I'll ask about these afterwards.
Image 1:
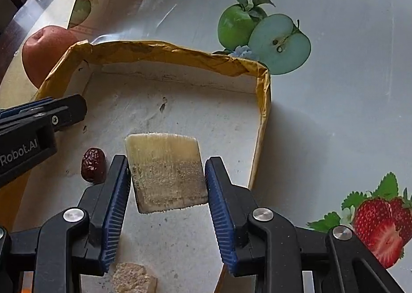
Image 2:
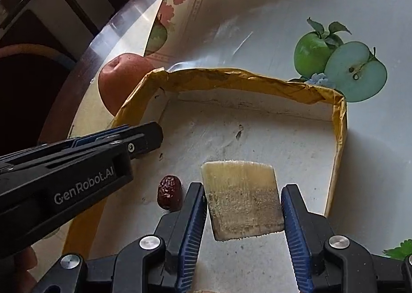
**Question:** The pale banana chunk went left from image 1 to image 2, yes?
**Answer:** no

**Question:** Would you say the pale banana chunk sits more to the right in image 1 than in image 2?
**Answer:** no

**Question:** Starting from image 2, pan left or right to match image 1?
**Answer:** right

